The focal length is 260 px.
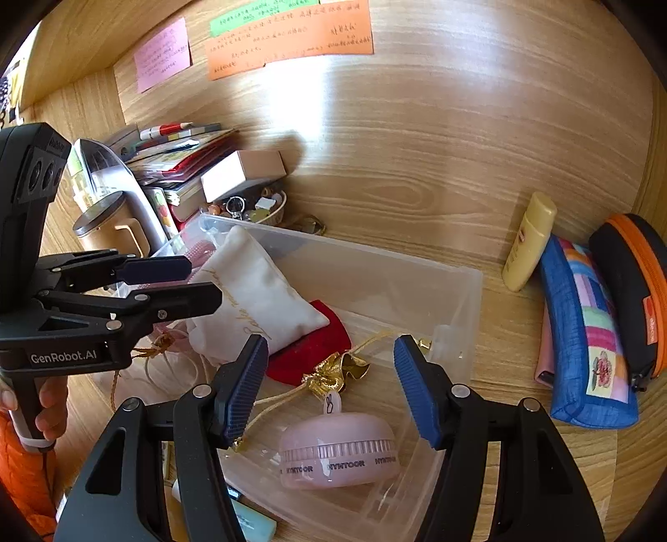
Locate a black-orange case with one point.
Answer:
[634,284]

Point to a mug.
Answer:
[109, 225]

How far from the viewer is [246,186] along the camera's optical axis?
25.9 cm

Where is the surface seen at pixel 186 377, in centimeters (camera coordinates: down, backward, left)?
(8.7, -18.7, 12.4)

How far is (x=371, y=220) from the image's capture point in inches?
11.64

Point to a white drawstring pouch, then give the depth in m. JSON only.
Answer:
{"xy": [254, 292], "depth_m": 0.179}

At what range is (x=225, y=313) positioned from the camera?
169mm

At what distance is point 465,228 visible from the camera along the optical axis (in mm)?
254

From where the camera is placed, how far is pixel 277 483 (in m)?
0.128

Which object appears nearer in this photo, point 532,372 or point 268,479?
point 268,479

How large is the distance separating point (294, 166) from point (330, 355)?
0.730 ft

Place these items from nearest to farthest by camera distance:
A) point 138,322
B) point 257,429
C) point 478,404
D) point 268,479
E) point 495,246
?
point 478,404
point 138,322
point 268,479
point 257,429
point 495,246

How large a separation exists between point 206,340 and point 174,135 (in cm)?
26.9

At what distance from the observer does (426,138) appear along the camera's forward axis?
210 millimetres

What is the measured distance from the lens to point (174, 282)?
0.585 feet

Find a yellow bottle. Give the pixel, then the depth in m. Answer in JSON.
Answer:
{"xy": [527, 242], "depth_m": 0.186}

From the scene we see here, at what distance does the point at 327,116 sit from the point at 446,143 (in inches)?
4.87

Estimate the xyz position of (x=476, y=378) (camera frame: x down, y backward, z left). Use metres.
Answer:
(0.080, -0.169, -0.117)

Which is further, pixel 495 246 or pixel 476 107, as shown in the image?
pixel 495 246

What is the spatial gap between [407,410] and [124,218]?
367mm

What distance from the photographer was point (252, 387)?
9.0 cm

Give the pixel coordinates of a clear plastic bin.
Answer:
(467, 292)

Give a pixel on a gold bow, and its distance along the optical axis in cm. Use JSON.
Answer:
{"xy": [327, 375], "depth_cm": 16.3}
